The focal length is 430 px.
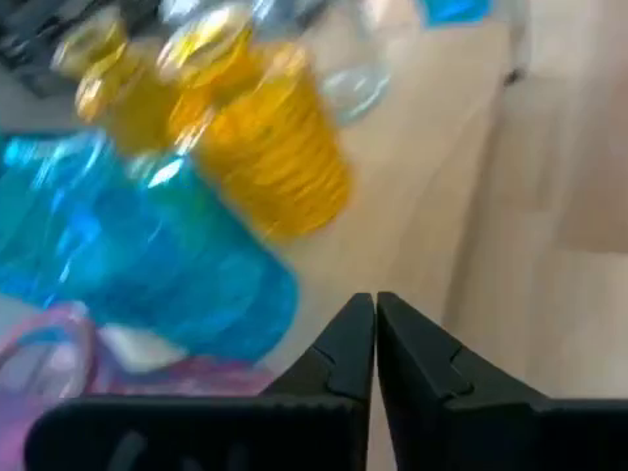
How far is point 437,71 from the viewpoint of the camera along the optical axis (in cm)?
26.4

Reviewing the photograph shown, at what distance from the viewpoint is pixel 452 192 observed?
0.681 ft

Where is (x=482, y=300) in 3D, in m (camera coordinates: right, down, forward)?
(0.088, 0.034, 0.215)

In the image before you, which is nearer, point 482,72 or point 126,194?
point 126,194

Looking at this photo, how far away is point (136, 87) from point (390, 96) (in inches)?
5.81

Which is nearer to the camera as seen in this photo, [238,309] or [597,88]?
[238,309]

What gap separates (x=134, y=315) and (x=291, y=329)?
0.233 feet

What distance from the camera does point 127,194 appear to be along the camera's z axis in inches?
5.78

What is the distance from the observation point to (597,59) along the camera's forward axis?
0.898ft

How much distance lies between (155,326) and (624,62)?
1.044 feet

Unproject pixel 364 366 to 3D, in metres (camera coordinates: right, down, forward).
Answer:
(0.008, 0.021, 0.066)

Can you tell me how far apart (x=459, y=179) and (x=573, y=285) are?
76 millimetres

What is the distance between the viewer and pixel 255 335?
190 mm

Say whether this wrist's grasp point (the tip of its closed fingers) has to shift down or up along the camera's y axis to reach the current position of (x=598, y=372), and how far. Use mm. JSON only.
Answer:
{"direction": "down", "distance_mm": 40}

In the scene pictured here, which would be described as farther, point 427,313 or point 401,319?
point 427,313

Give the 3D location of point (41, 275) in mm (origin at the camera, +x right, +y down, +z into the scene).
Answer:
(-100, 15, 160)

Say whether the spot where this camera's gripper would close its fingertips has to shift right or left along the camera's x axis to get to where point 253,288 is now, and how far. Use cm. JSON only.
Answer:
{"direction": "left", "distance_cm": 4.2}

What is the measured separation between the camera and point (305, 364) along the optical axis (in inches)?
2.67

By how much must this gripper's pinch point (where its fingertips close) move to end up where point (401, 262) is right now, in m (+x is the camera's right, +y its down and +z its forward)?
(0.024, -0.008, 0.089)

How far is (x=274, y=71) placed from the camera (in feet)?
0.608

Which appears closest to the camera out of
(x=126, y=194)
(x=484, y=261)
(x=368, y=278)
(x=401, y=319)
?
(x=401, y=319)

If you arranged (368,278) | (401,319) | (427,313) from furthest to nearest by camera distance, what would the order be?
(368,278), (427,313), (401,319)

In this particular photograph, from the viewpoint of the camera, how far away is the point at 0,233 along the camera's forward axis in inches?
6.36

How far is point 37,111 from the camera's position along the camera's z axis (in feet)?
10.223

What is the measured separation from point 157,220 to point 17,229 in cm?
5.5

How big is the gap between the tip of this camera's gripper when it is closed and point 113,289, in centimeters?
9.4
